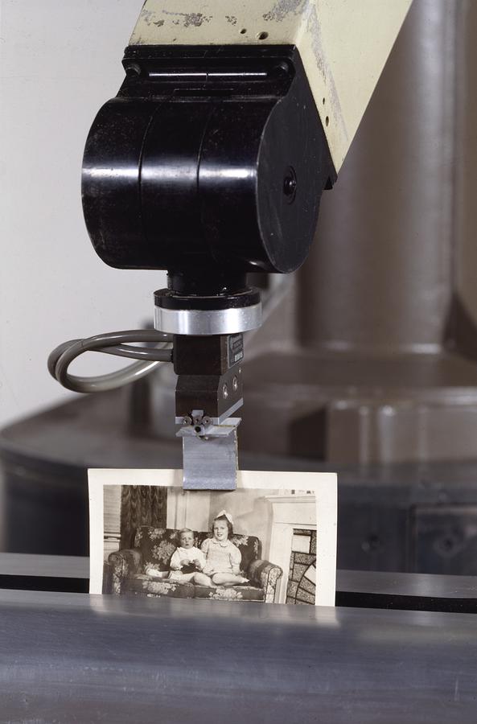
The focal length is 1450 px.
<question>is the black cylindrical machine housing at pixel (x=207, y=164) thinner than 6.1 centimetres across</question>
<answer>no</answer>
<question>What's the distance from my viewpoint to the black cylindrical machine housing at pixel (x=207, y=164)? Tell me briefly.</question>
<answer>61.2 centimetres from the camera.</answer>
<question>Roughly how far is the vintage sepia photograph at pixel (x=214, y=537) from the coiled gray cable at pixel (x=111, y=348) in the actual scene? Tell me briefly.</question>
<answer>Around 10.8 centimetres.</answer>
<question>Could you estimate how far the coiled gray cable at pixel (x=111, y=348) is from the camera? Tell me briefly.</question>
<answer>72.7 centimetres or so.</answer>
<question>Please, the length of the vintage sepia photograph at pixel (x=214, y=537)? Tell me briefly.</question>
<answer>Roughly 12.0 centimetres.</answer>
